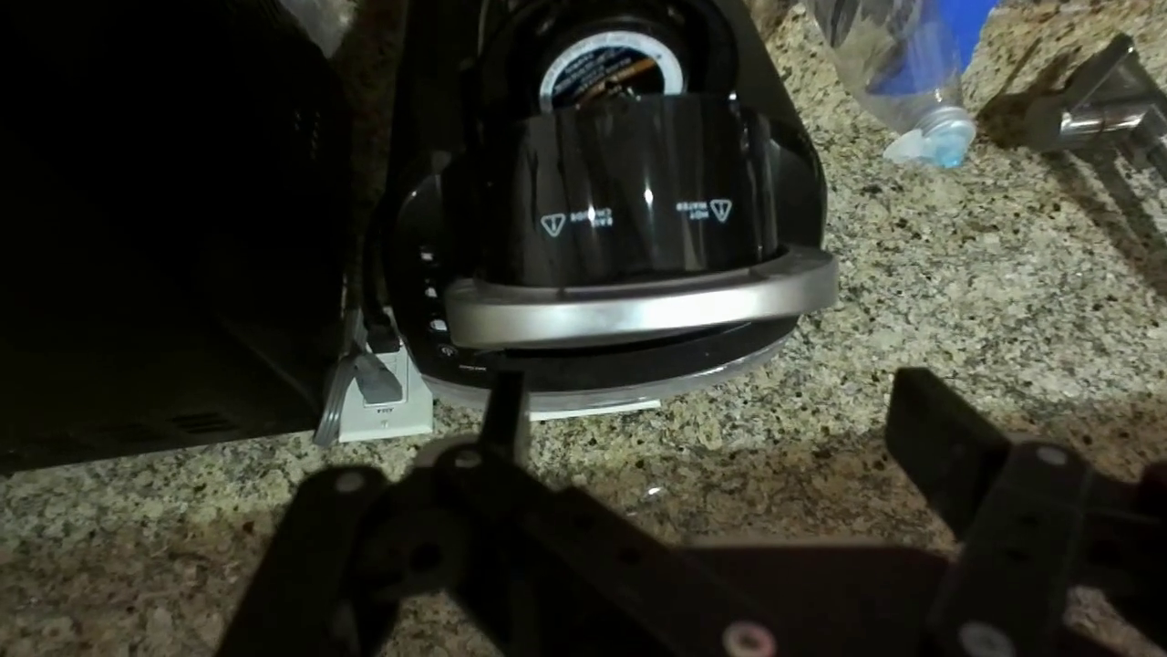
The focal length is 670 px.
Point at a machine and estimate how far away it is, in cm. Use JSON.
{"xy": [597, 261], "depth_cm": 19.6}
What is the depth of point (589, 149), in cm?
20.1
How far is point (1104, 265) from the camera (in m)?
0.600
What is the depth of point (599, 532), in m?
0.090
